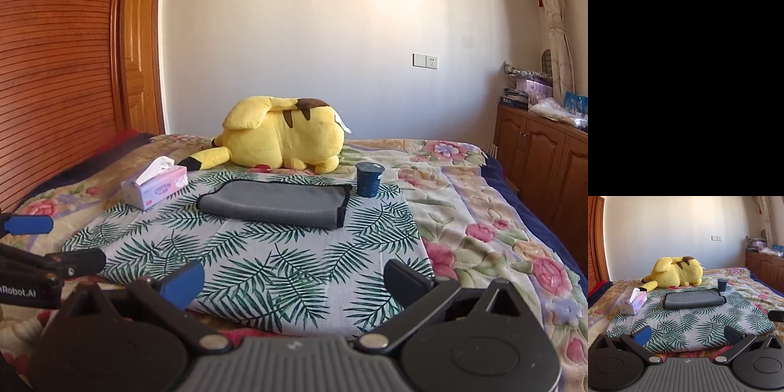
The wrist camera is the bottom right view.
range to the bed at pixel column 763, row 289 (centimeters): 68.2
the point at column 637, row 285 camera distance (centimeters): 86.4
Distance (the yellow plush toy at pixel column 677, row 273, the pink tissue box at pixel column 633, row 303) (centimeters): 41.6
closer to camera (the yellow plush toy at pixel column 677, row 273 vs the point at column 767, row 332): point at column 767, row 332
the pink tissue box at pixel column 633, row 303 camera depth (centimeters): 43.6
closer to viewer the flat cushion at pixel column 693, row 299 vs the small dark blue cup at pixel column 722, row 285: flat cushion
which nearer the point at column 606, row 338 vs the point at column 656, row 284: point at column 606, row 338
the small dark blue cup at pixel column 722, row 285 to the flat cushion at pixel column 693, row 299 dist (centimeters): 21.1
